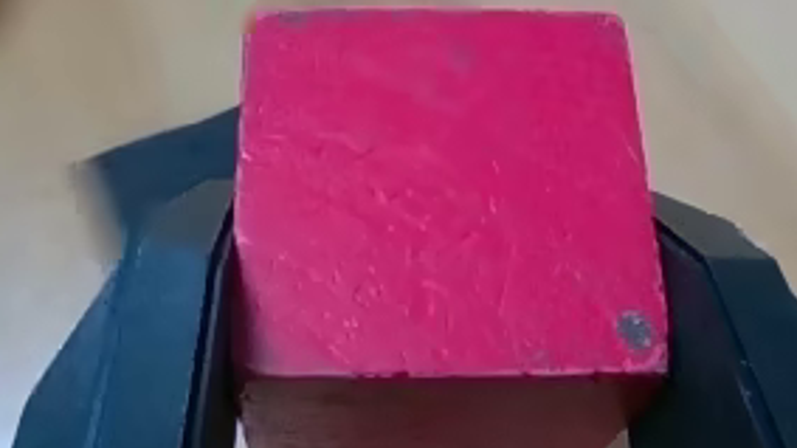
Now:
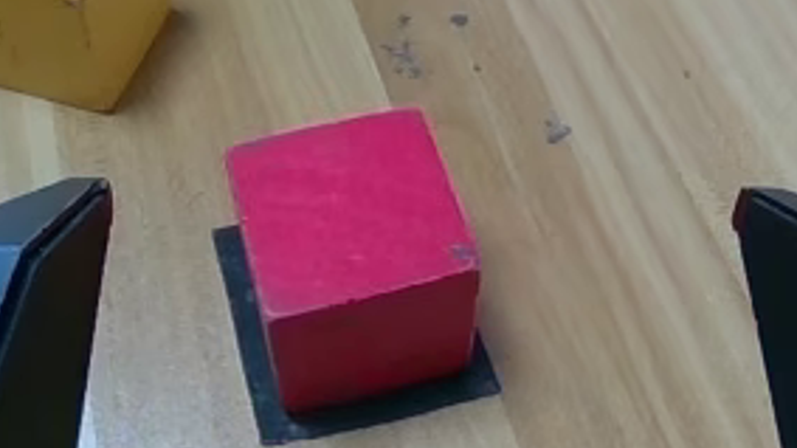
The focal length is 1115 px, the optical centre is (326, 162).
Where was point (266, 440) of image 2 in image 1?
hidden
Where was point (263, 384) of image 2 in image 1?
hidden
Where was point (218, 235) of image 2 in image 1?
[87, 162]
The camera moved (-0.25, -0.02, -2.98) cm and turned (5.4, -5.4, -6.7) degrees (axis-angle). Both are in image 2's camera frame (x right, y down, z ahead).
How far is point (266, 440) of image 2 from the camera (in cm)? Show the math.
Same point in image 1: hidden, so can't triangulate
Estimated depth ≈ 21.8 cm
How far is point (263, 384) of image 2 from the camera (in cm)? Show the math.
Same point in image 1: hidden, so can't triangulate
Estimated depth ≈ 22.6 cm
